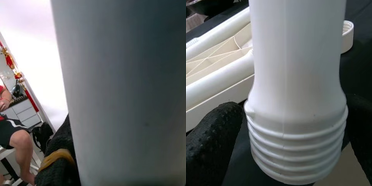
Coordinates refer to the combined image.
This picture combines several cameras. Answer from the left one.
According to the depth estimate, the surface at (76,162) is 6 cm from the camera.
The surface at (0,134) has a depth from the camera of 99 cm.
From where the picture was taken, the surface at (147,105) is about 5 cm away.
